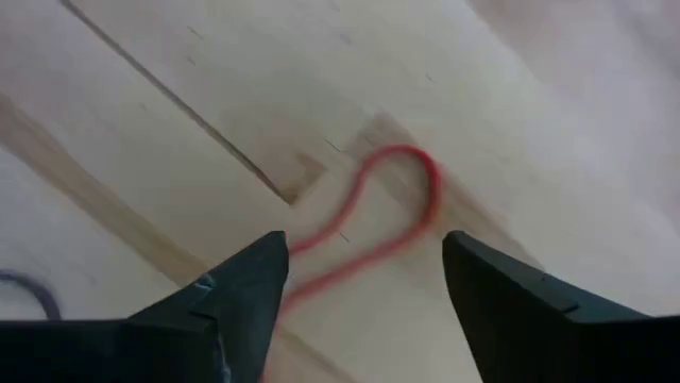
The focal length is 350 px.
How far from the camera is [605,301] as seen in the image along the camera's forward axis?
0.214 feet

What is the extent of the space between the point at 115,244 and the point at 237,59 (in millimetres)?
72

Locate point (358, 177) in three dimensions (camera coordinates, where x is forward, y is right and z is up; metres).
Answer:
(0.117, 0.007, 0.004)

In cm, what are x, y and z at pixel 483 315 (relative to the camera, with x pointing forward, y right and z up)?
(8.2, 3.5, -3.0)

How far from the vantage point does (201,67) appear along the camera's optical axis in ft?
0.36

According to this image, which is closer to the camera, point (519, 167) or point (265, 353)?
point (265, 353)

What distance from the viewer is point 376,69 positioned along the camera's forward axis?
114mm

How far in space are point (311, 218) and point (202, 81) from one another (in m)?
0.06

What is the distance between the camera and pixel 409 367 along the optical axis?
125 mm

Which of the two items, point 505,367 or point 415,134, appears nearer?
point 505,367

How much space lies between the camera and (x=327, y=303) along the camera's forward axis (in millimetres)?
120

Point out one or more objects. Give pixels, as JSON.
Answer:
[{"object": "red rubber band", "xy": [434, 195]}]

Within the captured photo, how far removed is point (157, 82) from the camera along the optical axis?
0.356ft

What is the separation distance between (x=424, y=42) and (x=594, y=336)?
95 mm

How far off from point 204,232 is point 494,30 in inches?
4.68

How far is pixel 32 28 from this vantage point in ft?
0.34

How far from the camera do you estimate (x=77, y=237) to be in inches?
4.35
